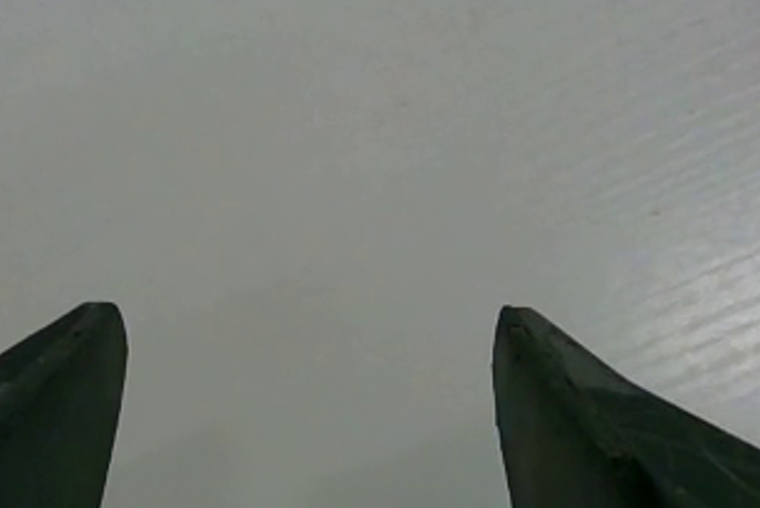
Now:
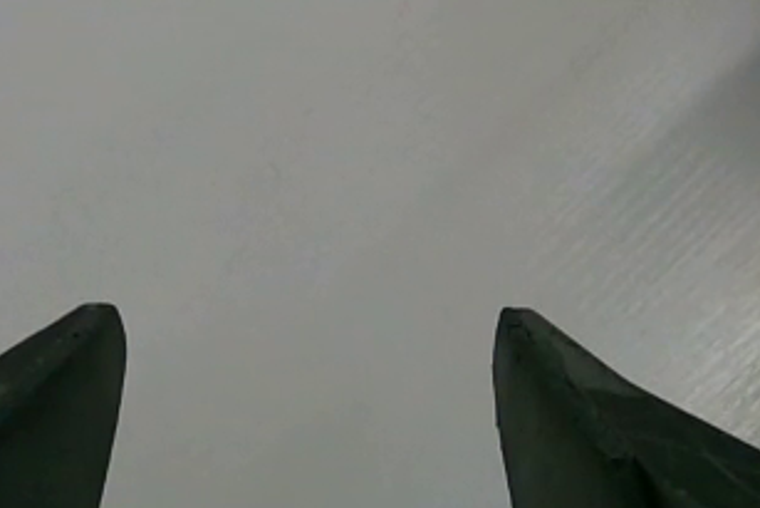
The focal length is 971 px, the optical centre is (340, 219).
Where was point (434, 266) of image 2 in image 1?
[652, 225]
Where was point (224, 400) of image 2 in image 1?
[332, 288]
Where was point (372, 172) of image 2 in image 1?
[609, 74]
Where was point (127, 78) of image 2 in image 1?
out of view
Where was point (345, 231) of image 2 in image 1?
[550, 137]
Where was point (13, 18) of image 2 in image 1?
out of view
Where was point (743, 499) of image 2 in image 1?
on the gripper
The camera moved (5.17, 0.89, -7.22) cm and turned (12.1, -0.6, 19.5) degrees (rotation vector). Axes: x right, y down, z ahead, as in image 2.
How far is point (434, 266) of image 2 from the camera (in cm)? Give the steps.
Same point in image 1: (652, 225)
Lens distortion: small
Without the rotation = (652, 225) rotated by (-12.1, 0.6, -19.5) degrees = (686, 320)
Parallax in x = 686 - 434 = 252 px
Pixels from centre = 686 - 340 = 346 px
Depth = (focal length · move right - pixels from centre · move ahead) / parallax = (971 · 5.17 - 346 · (-7.22)) / 252 = (5020.07 - (-2498.12)) / 252 = 7518.19 / 252 = 29.8 cm
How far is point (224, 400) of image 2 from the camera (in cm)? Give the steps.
Same point in image 1: (332, 288)
Lens distortion: small
Without the rotation = (332, 288) rotated by (-12.1, 0.6, -19.5) degrees = (402, 493)
Parallax in x = 402 - 224 = 178 px
Pixels from centre = 402 - 340 = 62 px
Depth = (focal length · move right - pixels from centre · move ahead) / parallax = (971 · 5.17 - 62 · (-7.22)) / 178 = (5020.07 - (-447.64)) / 178 = 5467.71 / 178 = 30.7 cm
